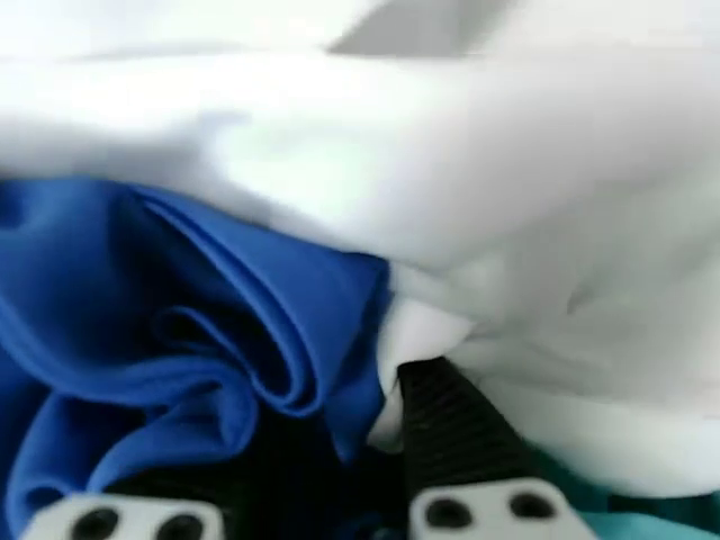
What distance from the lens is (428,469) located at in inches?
4.09

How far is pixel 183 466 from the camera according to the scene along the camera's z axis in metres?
0.106

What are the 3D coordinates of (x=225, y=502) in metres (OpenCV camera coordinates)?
(-0.023, 0.045, 0.097)

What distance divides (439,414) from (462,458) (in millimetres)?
14

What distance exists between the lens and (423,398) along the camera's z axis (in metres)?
0.124

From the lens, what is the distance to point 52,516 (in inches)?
3.50

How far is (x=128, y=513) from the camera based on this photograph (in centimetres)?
9.0

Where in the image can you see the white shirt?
(473, 170)

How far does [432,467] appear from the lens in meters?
0.104

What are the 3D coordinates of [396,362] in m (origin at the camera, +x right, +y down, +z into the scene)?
(0.013, 0.026, 0.135)

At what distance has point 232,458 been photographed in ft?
0.353

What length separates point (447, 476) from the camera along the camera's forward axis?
0.336 feet
